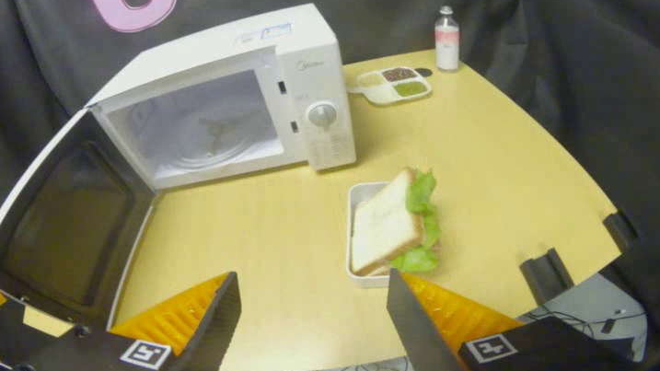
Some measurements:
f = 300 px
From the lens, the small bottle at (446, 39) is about 58.5 centimeters away.
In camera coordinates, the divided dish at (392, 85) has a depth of 64.2 centimeters.
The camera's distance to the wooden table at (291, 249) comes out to 42.0 centimeters.
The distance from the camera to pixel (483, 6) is 63.8 centimeters.
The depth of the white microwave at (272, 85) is 39.3 centimeters.
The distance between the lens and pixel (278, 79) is 38.6 centimeters.
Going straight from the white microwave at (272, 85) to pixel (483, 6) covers 74.5 centimeters.
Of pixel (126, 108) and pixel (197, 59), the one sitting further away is pixel (126, 108).
